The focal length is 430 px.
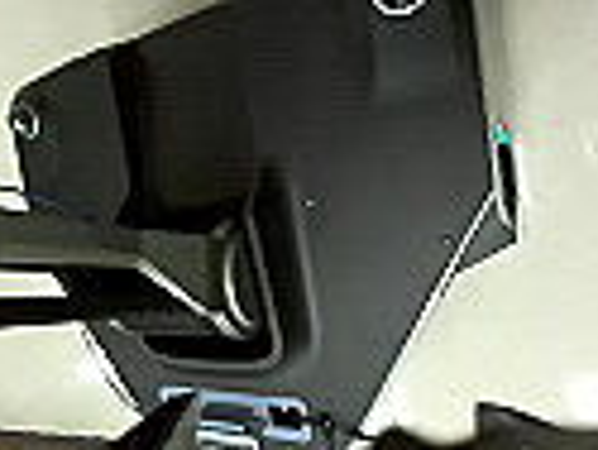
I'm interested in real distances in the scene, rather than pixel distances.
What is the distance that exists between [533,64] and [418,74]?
1.013ft

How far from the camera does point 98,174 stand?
0.576 m

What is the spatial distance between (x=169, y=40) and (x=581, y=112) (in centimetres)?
54.6

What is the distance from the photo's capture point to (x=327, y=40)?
414 mm

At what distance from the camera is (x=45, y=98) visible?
594 millimetres

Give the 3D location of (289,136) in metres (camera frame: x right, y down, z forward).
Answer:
(-0.010, -0.090, 0.437)

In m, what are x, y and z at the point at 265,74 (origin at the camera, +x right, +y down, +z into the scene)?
(-0.035, -0.155, 0.441)

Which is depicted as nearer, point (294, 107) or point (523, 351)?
point (294, 107)

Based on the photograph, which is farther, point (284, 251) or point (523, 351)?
point (523, 351)

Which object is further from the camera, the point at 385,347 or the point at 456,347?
the point at 456,347

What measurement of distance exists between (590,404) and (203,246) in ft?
2.153

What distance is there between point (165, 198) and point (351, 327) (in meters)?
0.296

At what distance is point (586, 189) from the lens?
2.026 feet

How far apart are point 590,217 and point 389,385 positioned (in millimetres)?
402

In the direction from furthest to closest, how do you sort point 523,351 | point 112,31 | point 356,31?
point 112,31 → point 523,351 → point 356,31

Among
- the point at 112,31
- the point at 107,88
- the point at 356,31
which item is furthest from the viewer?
the point at 112,31

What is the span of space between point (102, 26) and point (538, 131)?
2.654 feet

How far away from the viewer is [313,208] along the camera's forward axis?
0.437m

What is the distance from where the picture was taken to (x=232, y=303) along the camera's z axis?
1.340 ft

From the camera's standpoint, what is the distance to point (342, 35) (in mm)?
408

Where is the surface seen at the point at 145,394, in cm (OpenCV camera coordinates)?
(-21.8, 24.2, 60.2)

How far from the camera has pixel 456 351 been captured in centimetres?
73.5

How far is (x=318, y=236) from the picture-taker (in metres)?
0.440
